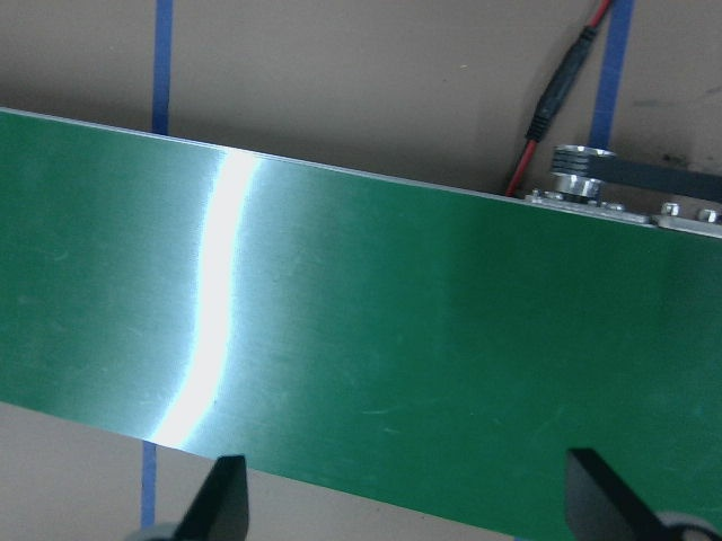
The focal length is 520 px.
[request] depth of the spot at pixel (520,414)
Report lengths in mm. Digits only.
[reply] 230
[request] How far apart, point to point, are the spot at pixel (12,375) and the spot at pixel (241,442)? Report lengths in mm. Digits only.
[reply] 127
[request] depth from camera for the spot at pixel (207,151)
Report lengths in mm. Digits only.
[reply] 235
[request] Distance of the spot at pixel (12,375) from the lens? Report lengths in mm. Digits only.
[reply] 268
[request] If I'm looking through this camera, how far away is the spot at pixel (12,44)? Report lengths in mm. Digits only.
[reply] 308
